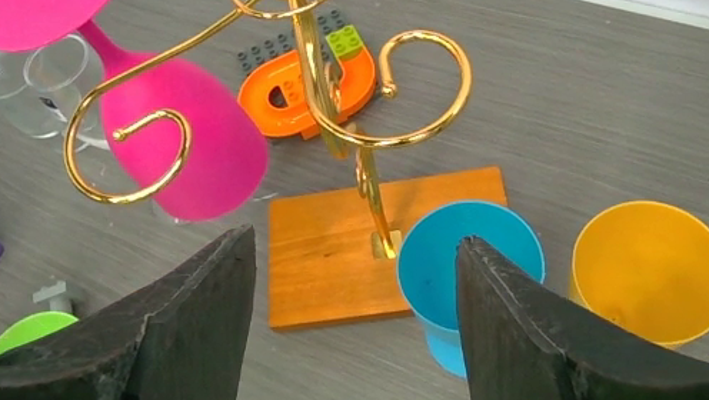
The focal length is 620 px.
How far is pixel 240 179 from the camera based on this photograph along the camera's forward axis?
1.255ft

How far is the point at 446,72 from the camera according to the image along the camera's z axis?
63.1 centimetres

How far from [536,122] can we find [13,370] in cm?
56.6

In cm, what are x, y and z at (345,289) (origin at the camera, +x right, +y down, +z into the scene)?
(-0.8, 7.5, 52.3)

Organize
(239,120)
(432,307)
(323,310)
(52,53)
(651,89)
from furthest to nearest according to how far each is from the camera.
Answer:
(651,89), (323,310), (52,53), (432,307), (239,120)

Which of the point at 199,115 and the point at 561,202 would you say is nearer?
the point at 199,115

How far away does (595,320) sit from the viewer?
3.62 inches

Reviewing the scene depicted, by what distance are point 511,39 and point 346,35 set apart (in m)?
0.170

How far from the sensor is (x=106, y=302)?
0.582 metres

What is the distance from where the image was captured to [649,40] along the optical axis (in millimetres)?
600

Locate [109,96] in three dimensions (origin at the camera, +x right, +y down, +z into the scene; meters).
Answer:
(-0.133, -0.056, 0.333)

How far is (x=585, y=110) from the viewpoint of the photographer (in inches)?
22.81

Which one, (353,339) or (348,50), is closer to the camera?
(353,339)

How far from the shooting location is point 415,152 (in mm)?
593

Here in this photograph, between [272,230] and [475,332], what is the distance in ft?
1.480

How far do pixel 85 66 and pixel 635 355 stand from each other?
428mm

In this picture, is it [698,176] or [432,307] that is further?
[698,176]

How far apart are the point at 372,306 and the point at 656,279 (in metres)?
0.216

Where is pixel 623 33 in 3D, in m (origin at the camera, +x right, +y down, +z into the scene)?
(0.271, -0.168, 0.611)

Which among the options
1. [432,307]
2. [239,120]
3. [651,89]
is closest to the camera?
[239,120]

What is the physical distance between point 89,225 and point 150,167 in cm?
31.7

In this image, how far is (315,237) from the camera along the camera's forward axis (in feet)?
1.800

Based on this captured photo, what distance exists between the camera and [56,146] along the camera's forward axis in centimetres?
67.9
